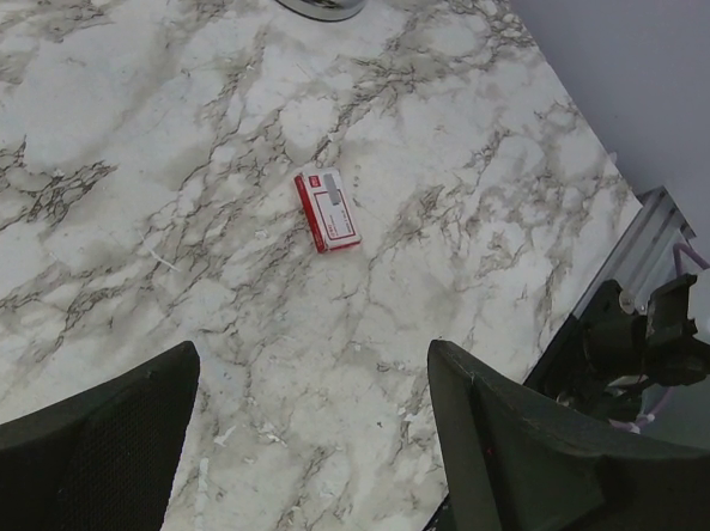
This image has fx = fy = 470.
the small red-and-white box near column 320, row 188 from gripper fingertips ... 269 millimeters
